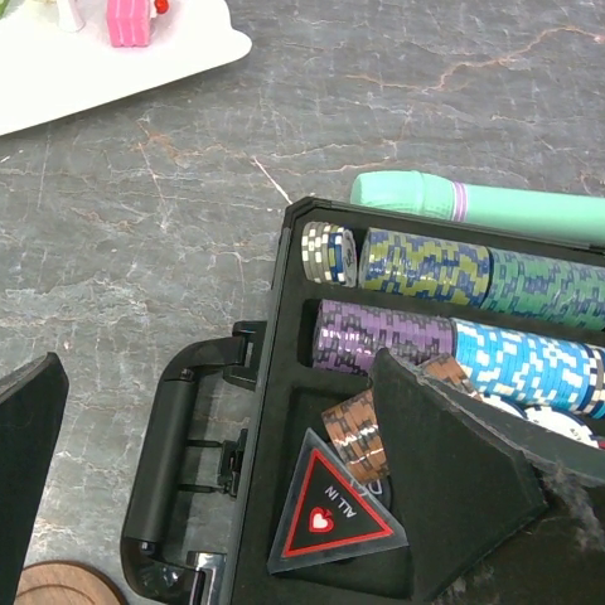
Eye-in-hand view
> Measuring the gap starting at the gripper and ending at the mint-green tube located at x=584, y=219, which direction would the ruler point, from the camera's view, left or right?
Right.
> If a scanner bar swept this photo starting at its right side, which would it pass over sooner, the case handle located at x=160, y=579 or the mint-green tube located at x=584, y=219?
The mint-green tube.
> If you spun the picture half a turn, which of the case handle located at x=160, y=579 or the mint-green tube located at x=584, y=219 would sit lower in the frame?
The mint-green tube.
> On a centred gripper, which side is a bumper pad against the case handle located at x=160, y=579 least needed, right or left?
Right.
